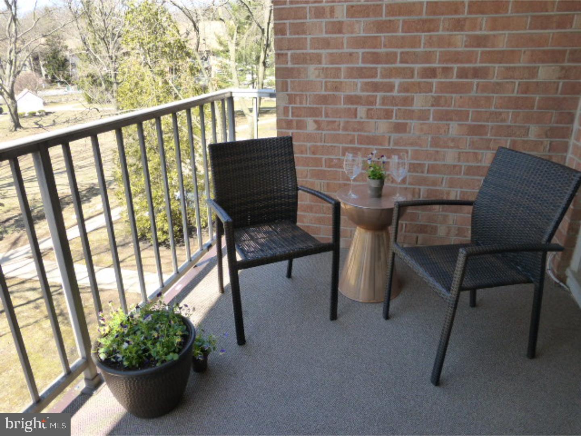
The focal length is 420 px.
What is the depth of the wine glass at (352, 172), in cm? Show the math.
Endpoints: (352, 153), (352, 198)
Real size ≈ 23.9 cm
Apparent size = 198 - 153 = 45 px
Distance = focal length × real size / apparent size = 420 × 23.9 / 45 = 223.1 cm
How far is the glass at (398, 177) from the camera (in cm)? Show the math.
Endpoints: (399, 153), (399, 200)
Real size ≈ 24.2 cm
Apparent size = 200 - 153 = 47 px
Distance = focal length × real size / apparent size = 420 × 24.2 / 47 = 216.3 cm
